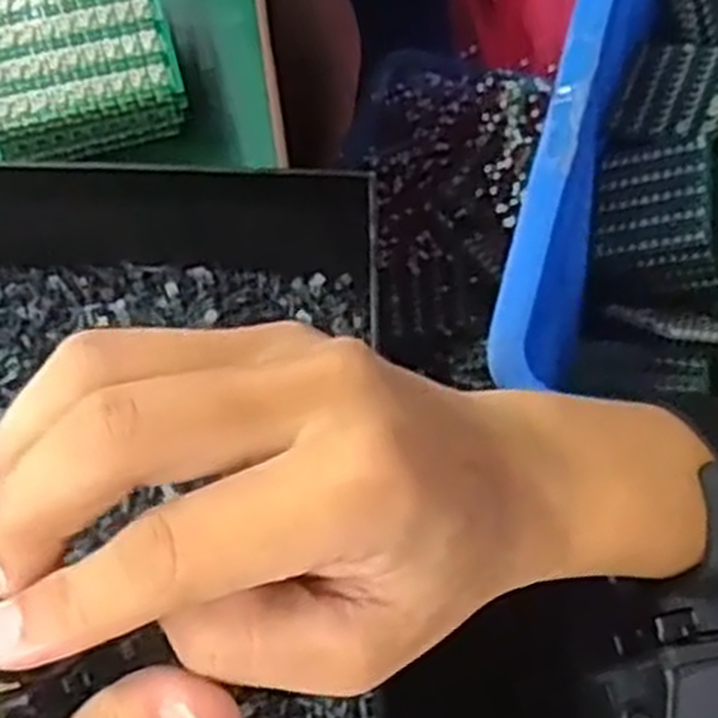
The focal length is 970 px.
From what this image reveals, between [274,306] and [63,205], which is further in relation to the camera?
[63,205]

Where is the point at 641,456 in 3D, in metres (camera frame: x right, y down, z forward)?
(0.075, 0.026, 0.248)

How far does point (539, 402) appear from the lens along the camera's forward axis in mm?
252

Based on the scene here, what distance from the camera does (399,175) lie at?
854mm

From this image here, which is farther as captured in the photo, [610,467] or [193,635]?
[610,467]

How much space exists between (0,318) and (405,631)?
0.233 m

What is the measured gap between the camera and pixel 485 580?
22.2 cm

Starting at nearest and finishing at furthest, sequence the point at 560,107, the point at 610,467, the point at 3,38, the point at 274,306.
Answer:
the point at 610,467 < the point at 274,306 < the point at 3,38 < the point at 560,107

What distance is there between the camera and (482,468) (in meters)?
0.218

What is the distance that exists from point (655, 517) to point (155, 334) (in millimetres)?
130

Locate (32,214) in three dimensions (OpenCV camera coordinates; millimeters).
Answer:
(-159, -68, 535)

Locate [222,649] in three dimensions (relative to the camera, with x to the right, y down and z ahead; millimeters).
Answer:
(-27, 59, 197)

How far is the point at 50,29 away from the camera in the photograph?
1.469 feet

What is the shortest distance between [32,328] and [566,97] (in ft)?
0.919

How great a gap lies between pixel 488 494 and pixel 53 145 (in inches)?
11.89

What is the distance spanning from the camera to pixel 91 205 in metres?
0.552

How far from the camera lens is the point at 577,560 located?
236 mm

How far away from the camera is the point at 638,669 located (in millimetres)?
252

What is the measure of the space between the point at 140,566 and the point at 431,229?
2.040ft

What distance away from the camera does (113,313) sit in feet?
1.250

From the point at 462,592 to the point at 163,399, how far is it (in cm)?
7.8

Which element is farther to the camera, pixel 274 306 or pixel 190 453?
pixel 274 306

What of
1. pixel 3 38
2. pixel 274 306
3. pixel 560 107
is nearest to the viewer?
pixel 274 306
